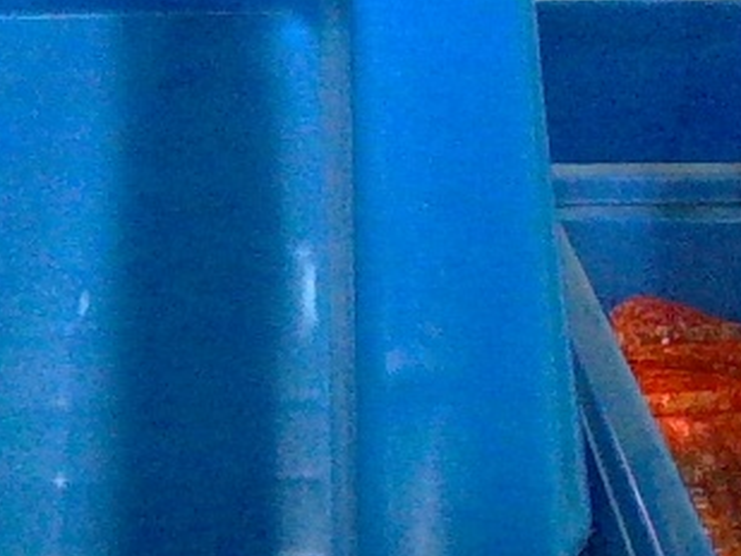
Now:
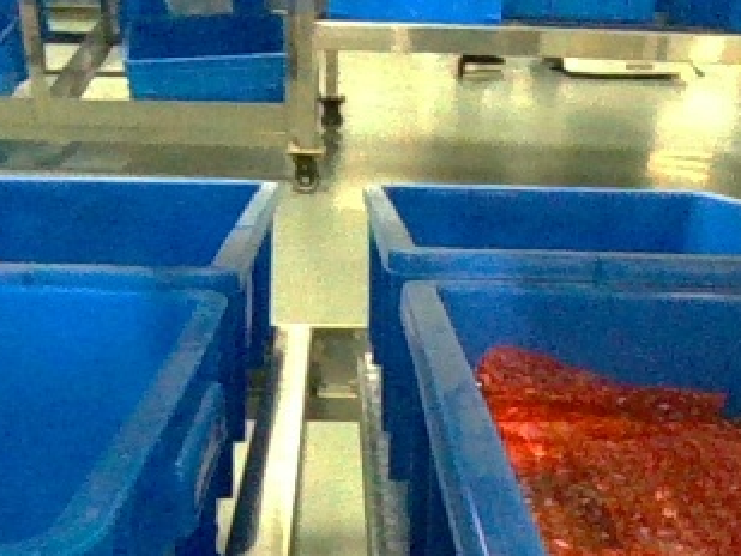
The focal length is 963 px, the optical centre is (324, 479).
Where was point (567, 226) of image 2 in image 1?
[660, 52]
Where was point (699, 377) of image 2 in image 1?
out of view
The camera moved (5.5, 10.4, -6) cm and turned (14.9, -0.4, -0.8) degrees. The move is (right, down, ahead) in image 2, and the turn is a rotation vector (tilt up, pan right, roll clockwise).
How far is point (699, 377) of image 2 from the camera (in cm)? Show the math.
In image 1: out of view, so can't triangulate
Depth by eye ≈ 55.2 cm
